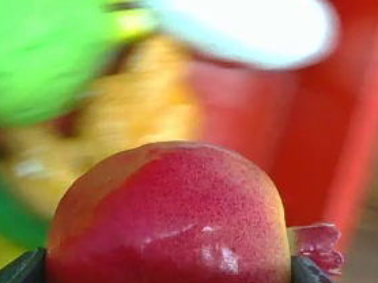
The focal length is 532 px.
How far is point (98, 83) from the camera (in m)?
0.27
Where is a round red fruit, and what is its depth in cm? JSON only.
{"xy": [169, 274], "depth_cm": 11.3}
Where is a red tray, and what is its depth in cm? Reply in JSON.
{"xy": [352, 90], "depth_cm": 28.1}
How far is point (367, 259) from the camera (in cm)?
39.6
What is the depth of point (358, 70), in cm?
27.9
